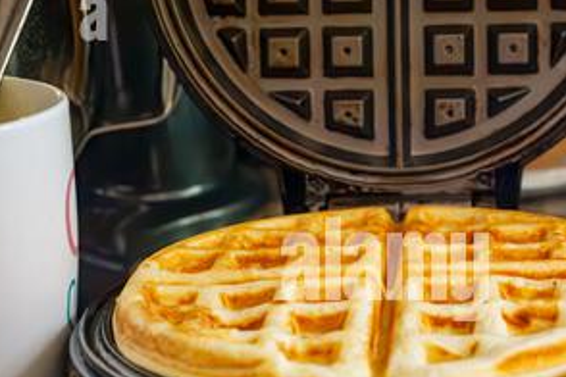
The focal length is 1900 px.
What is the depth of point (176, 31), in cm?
69.8
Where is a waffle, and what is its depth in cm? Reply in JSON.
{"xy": [387, 308], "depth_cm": 62.7}
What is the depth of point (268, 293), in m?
0.631
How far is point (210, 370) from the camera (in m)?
0.571
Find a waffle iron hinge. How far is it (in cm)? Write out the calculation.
Position in the image: (401, 199)
Edge pixels: (283, 197), (520, 187)
Apparent size = √((520 - 283)² + (197 - 187)²) = 237 px
True size ≈ 8.9 cm
Distance = focal length · true size / apparent size = 1900 · 8.9 / 237 = 71.4 cm
